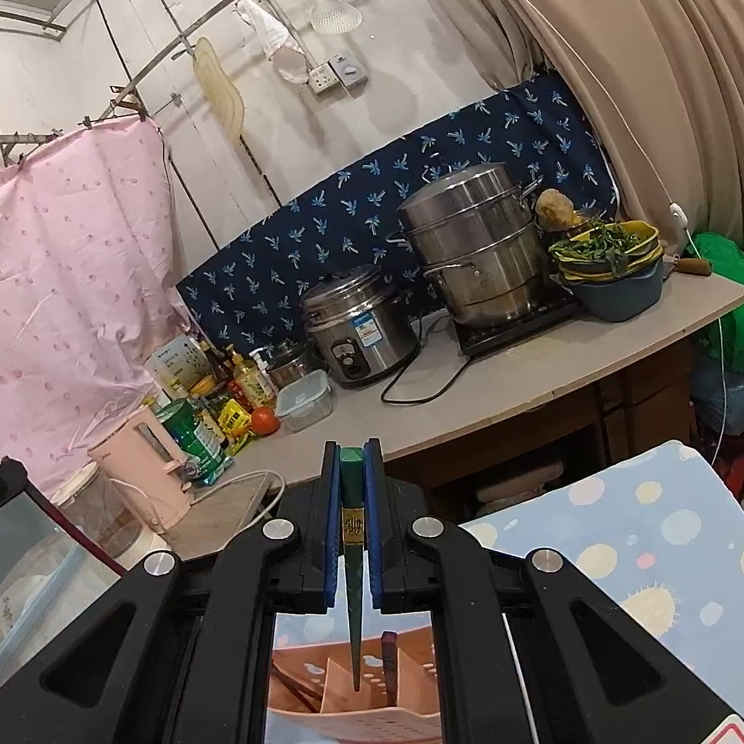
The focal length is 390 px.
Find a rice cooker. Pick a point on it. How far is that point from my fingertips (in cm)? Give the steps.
Where the fingertips would meet: pixel (356, 465), depth ≈ 12.9 cm
Rice cooker: pixel (356, 318), depth ≈ 90.1 cm
Ahead = object depth - fingertip depth = 90.1 - 12.9 = 77.2 cm
Right of the fingertips ≈ 0.5 cm
Down from the fingertips ≈ -13.1 cm
Total distance = √(ahead² + right² + down²) = √(77.2² + 0.5² + (-13.1)²) = 78.3 cm
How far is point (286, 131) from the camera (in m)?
1.094
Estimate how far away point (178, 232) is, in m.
1.278
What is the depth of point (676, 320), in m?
0.512
